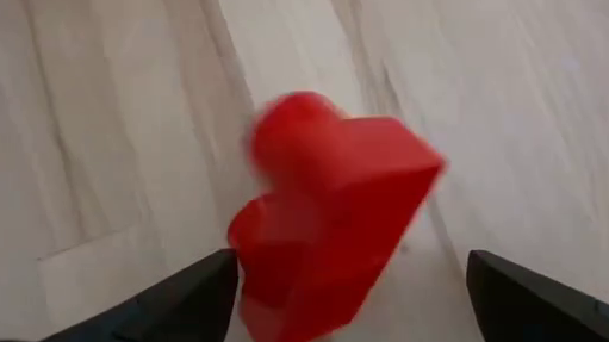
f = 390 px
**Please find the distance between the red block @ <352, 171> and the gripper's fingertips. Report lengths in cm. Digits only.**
3.8

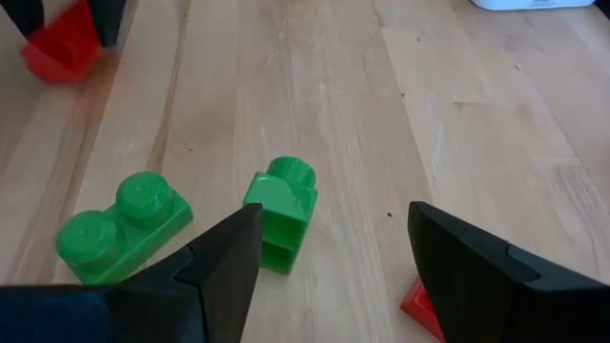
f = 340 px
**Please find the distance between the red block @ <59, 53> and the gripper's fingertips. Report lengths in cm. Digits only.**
22.9

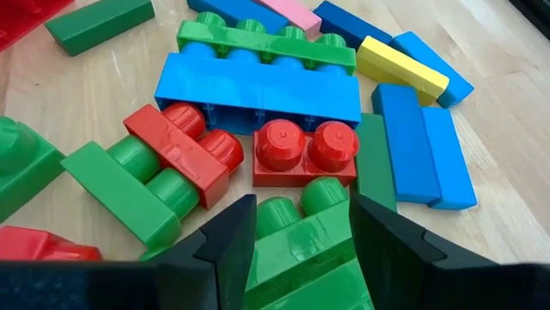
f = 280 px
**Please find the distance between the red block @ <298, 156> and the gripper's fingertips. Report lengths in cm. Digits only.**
5.1

